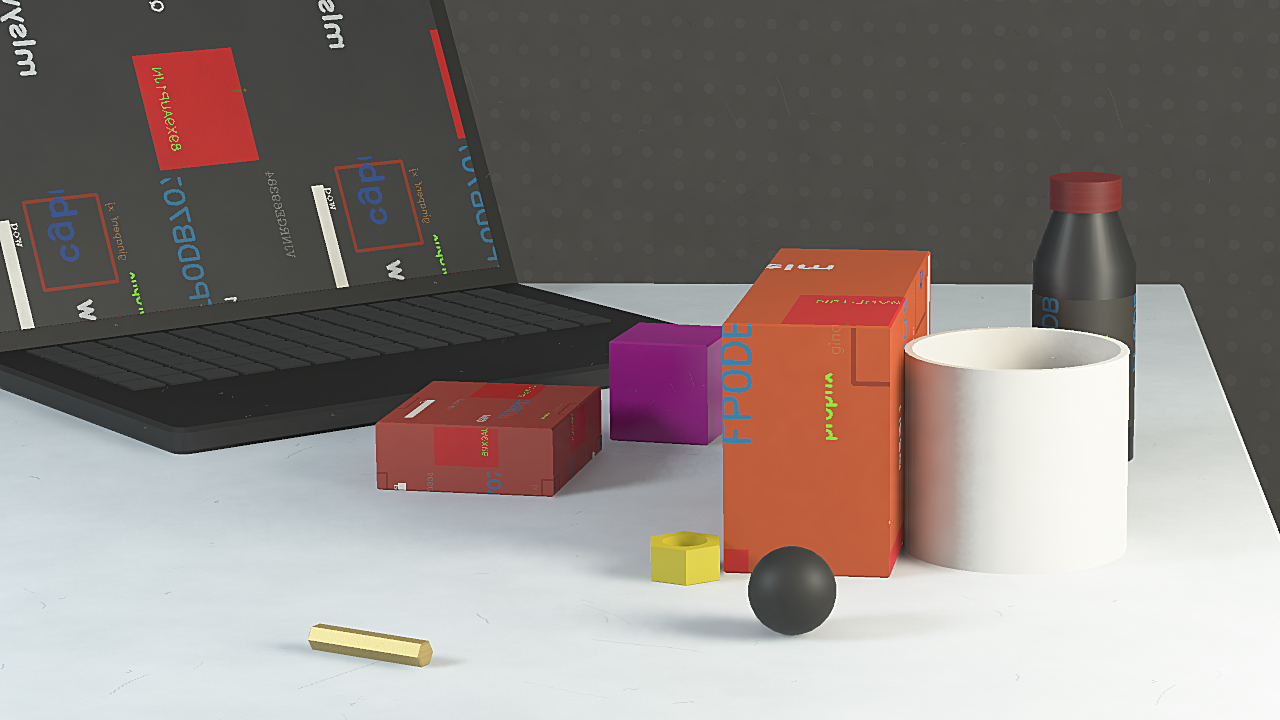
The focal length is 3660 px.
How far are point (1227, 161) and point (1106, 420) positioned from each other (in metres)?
2.447

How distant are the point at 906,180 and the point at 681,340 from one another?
2.326m

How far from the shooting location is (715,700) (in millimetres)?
1216

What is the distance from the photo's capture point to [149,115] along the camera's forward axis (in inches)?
71.95

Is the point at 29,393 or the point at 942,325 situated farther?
the point at 942,325

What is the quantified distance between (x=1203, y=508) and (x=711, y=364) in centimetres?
23.6

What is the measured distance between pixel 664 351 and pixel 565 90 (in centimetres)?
244.4

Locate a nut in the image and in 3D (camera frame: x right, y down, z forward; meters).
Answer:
(685, 558), at (0.017, 0.074, 1.357)

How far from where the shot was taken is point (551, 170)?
4.033 m

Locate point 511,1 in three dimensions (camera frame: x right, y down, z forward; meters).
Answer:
(-0.141, -0.393, 4.011)

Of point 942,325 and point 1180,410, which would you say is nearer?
point 1180,410

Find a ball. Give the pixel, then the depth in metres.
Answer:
[792, 590], 1.276 metres

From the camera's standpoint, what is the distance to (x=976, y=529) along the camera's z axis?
1371 mm

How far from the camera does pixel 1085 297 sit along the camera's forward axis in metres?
1.525

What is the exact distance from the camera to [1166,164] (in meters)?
3.793

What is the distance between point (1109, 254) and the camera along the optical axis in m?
1.525

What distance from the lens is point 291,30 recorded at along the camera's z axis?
1.885 meters

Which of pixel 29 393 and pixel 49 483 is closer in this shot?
pixel 49 483

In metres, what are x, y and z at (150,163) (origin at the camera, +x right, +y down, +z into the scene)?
(-0.244, -0.098, 1.820)
